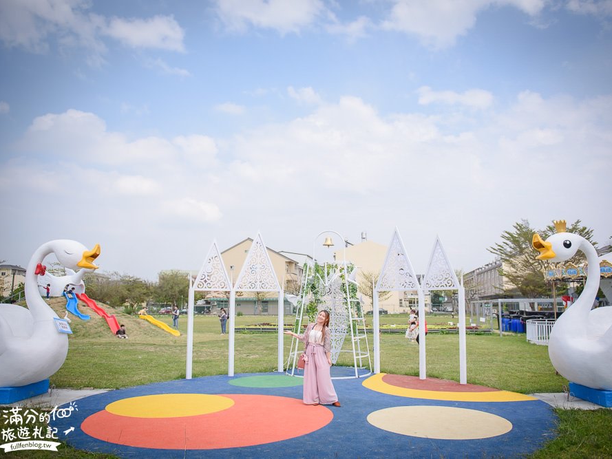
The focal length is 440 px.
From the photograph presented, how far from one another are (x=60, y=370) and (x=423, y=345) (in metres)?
9.02

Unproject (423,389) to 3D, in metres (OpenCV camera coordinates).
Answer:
(2.45, 3.32, 9.10)

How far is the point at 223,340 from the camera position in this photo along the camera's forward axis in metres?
21.1

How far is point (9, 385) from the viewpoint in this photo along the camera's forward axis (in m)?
7.49

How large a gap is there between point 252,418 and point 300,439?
51.7 inches

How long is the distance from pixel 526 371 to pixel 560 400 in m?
3.51

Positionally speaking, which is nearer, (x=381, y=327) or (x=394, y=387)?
(x=394, y=387)

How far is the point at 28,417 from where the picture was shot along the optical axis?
6429mm

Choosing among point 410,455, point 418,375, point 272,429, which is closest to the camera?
point 410,455

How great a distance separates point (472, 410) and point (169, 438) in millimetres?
4713

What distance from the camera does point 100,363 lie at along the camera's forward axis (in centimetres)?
1273

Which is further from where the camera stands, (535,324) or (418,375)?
(535,324)

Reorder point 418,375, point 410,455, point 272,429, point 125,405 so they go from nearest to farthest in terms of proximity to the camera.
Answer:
point 410,455 → point 272,429 → point 125,405 → point 418,375

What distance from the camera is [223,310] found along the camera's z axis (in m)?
28.2

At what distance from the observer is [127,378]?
412 inches

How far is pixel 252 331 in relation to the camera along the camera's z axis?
26966 mm

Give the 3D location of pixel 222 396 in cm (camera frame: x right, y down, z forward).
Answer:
(-161, 322, 855)

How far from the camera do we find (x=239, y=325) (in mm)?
31784

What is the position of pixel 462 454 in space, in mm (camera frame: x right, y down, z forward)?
(1796, 2577, 4995)

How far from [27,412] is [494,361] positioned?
11947 millimetres

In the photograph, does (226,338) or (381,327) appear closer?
(226,338)

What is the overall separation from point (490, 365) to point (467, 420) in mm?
6623

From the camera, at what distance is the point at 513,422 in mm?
6356
